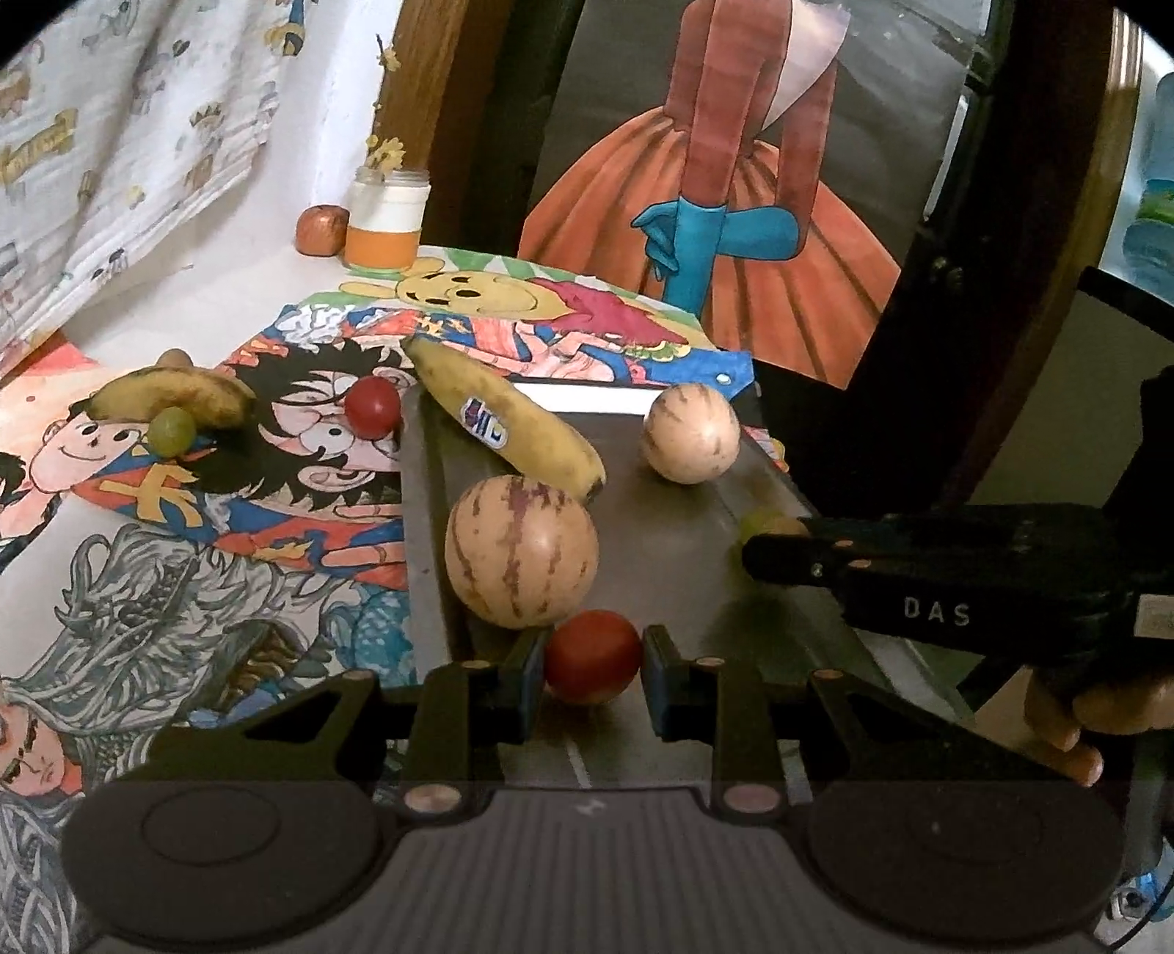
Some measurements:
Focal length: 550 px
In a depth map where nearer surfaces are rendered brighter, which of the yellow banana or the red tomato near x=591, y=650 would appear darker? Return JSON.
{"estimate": "the yellow banana"}
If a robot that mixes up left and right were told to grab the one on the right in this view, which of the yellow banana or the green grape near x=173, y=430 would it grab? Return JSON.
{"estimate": "the green grape"}
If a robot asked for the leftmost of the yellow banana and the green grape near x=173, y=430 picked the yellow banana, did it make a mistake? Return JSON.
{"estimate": "yes"}
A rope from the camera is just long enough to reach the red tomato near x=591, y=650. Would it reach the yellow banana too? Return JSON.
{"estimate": "no"}
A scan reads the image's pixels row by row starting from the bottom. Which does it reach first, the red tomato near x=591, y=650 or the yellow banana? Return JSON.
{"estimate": "the red tomato"}
